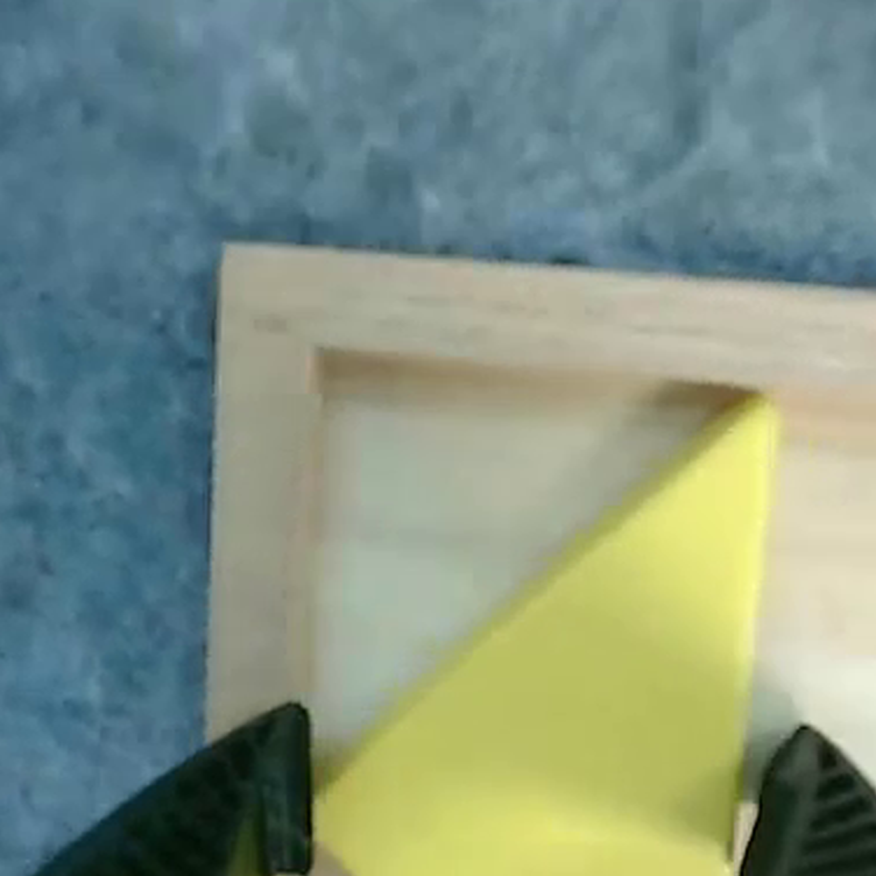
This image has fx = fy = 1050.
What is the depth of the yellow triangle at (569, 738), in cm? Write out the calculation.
True size ≈ 3.9 cm
Endpoints: (382, 722), (739, 754)
Size in pixels = sqrt((739 - 382)^2 + (754 - 722)^2) = 358 px
Distance = focal length * true size / size in pixels = 1050 * 3.9 / 358 = 11.4 cm
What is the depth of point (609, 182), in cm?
10.5
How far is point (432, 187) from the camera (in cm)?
10.8
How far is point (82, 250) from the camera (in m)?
0.115
